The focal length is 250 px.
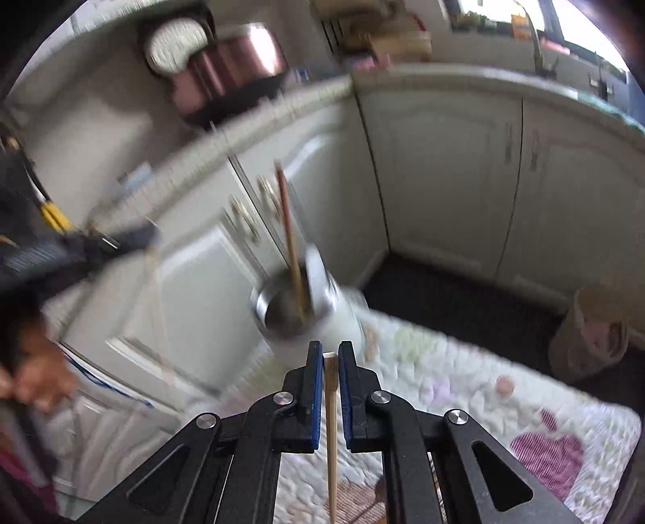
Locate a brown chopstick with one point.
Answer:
(290, 238)

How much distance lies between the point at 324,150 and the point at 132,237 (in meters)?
0.537

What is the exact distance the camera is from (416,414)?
70 mm

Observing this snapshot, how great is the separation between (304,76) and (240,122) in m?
0.601

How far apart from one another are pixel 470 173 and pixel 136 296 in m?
0.812

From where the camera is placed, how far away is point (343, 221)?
0.714m

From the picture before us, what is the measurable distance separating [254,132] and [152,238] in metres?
0.336

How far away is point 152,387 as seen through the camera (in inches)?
15.10

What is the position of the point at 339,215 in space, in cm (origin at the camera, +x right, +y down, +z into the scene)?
(4.2, -20.0, 68.9)

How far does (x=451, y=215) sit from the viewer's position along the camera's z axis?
2.299 feet

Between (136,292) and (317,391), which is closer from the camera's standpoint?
(317,391)

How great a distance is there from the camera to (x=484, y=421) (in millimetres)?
199

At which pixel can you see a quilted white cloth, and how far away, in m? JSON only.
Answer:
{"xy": [463, 382], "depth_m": 0.234}

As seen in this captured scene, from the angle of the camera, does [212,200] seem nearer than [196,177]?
No

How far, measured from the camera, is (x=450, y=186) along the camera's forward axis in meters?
0.623

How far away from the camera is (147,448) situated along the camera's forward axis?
1.262ft

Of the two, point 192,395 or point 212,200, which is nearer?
point 212,200

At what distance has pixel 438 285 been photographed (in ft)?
2.963

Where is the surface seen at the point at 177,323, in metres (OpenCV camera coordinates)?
(-0.275, 0.070, 0.404)
